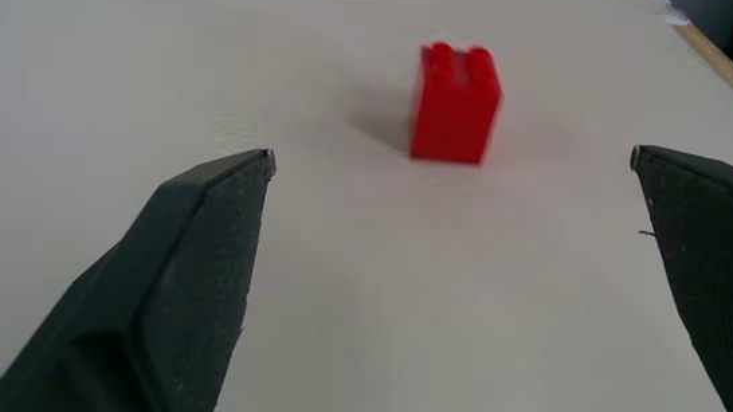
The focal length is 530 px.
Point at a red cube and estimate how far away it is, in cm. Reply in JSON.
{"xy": [458, 105], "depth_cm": 21.5}
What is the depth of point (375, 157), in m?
0.226
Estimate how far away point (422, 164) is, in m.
0.227
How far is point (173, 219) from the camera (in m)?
0.067
